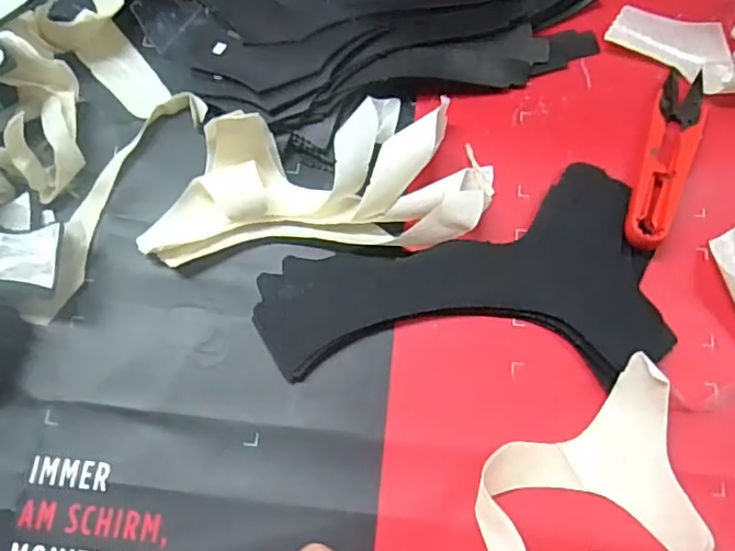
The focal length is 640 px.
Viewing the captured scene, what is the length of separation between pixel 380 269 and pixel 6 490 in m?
0.199

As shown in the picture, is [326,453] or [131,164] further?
[131,164]

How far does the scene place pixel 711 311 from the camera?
32.4cm

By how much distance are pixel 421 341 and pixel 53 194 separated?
19.9 cm

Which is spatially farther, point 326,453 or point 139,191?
point 139,191

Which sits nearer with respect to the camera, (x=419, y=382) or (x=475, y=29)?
(x=419, y=382)

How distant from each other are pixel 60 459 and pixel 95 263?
0.316ft

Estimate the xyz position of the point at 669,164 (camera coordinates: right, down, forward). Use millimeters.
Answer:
(160, -59, 337)

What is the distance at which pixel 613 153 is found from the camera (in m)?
0.343

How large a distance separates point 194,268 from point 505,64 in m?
0.204

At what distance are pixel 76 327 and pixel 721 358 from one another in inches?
12.63

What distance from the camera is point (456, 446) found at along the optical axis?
0.301m

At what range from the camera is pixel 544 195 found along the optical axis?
1.108ft

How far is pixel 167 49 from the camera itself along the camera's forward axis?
14.18 inches

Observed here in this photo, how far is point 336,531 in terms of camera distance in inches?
11.31

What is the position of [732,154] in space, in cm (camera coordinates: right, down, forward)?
(20.4, -6.8, 35.5)

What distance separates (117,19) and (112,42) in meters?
0.013

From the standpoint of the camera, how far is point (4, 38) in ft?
1.015

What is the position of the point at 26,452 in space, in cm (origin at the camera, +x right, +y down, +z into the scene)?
(-15.8, 8.2, 29.5)

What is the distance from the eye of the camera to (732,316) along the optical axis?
0.320 meters

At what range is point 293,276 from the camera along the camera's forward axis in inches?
12.56
